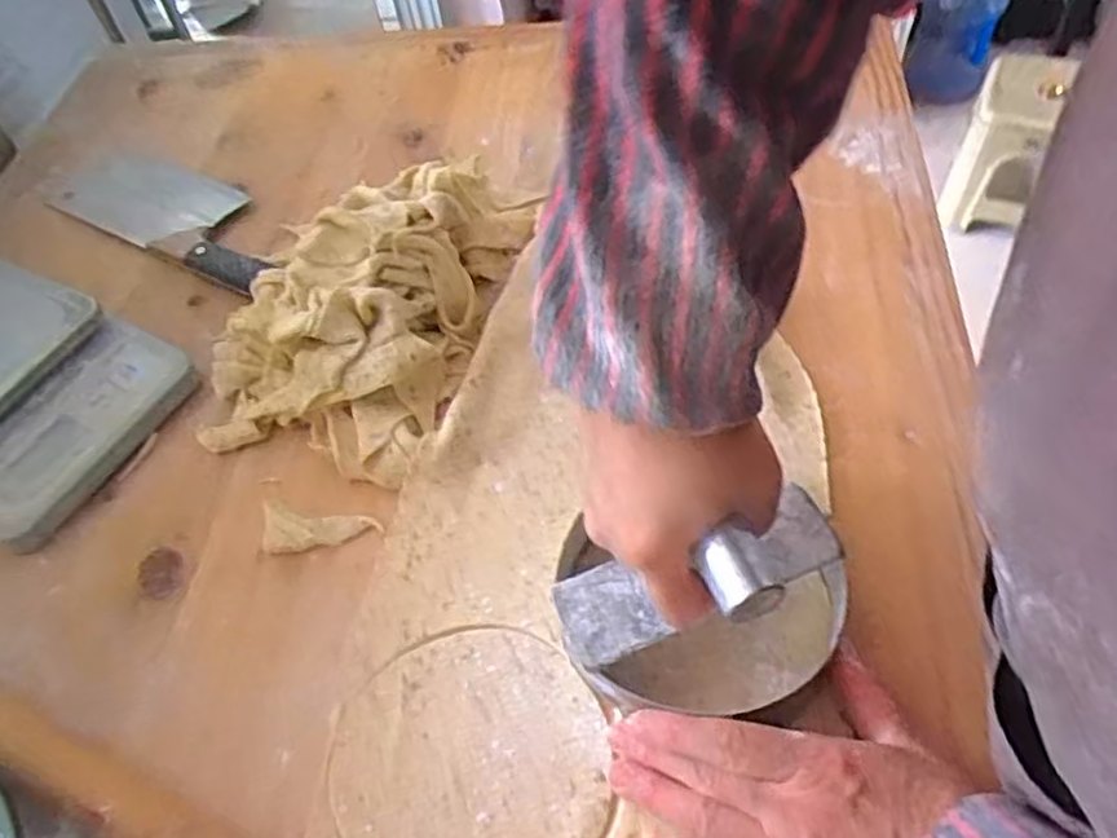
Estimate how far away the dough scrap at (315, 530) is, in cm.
49.6
